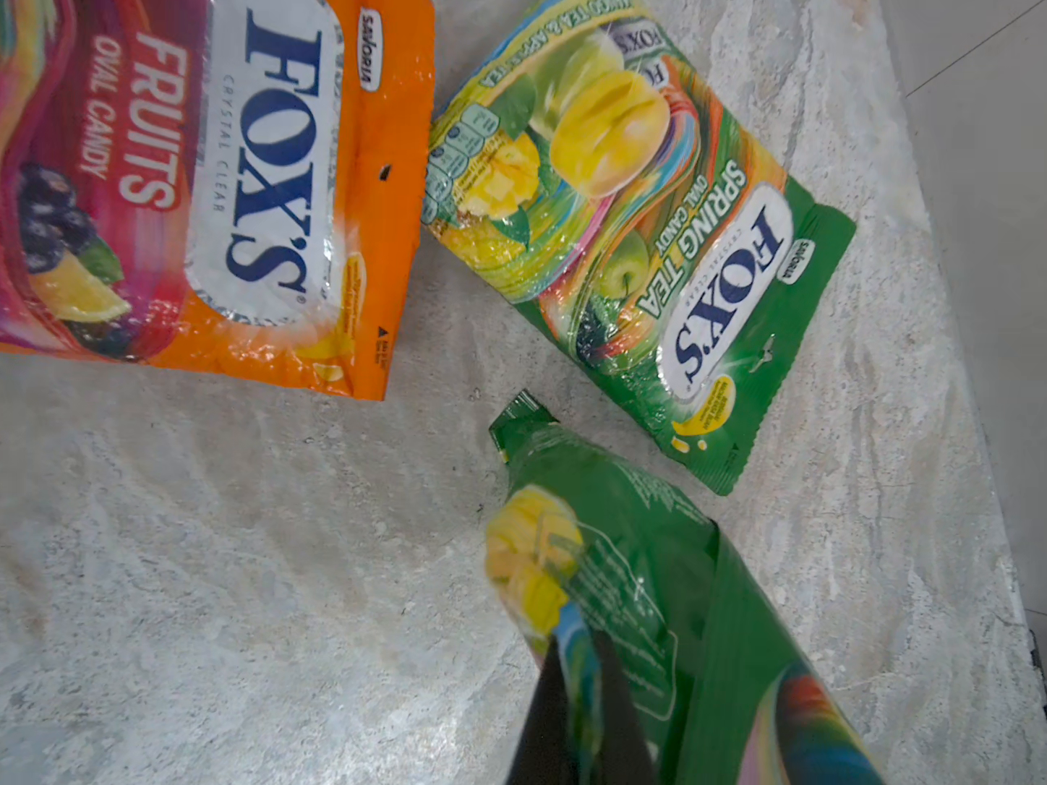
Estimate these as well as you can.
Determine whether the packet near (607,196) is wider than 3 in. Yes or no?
yes
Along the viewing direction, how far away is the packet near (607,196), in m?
roughly 0.17 m
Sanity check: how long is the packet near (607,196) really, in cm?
roughly 16 cm
